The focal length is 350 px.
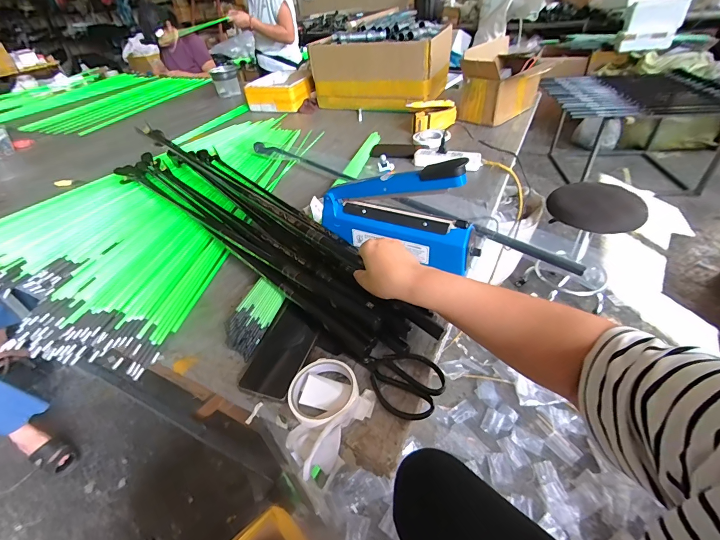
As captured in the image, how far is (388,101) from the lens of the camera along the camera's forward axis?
47.47 inches

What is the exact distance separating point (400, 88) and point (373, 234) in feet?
2.536

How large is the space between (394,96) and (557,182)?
1.096 meters

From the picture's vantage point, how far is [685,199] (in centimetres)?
143.0

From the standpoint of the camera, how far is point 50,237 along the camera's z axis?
753 mm

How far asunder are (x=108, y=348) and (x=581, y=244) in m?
1.403

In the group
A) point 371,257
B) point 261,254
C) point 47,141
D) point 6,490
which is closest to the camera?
point 371,257

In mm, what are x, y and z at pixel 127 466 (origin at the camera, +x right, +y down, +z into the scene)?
(-773, 655, 1148)

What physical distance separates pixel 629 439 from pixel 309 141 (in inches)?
40.80

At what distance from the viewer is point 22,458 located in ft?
3.839

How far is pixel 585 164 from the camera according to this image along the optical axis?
1.627 m

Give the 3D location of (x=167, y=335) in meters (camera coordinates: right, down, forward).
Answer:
(-0.301, 0.103, 0.541)

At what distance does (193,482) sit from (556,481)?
108.2 cm

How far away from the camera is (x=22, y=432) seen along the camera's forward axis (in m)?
1.117

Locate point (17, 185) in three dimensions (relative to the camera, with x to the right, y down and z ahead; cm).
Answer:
(-111.1, -27.5, 111.9)

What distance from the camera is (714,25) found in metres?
1.537

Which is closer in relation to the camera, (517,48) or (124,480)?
(124,480)

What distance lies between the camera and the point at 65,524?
40.96 inches

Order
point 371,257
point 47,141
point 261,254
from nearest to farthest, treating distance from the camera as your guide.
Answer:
1. point 371,257
2. point 261,254
3. point 47,141

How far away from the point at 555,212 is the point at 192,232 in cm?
107.3

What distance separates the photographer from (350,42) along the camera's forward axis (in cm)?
119.6
